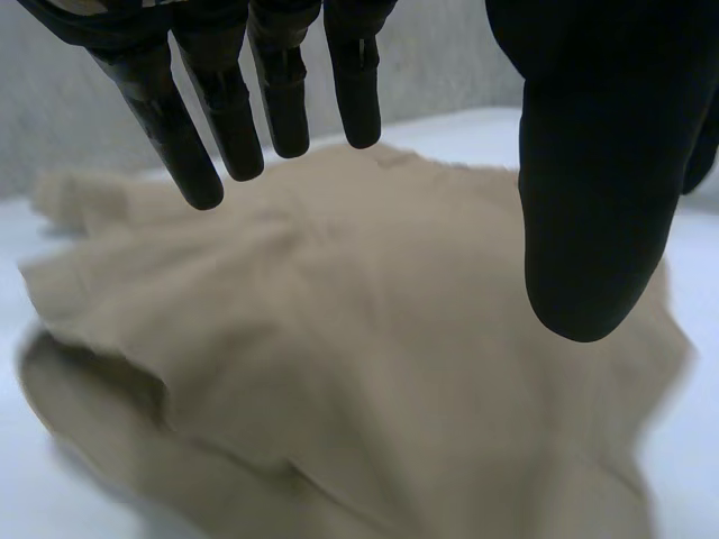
[INFO] which farther the point at (438, 133) vs the point at (28, 228): the point at (438, 133)
[INFO] the point at (16, 238) or the point at (482, 138) nearer camera: the point at (16, 238)
[INFO] the point at (11, 119) z-depth: 600 mm
[INFO] viewer distance to the point at (42, 74): 598 mm
[INFO] measured distance the point at (94, 90) to the point at (11, 119): 113 mm
[INFO] viewer distance to the point at (94, 90): 632 mm
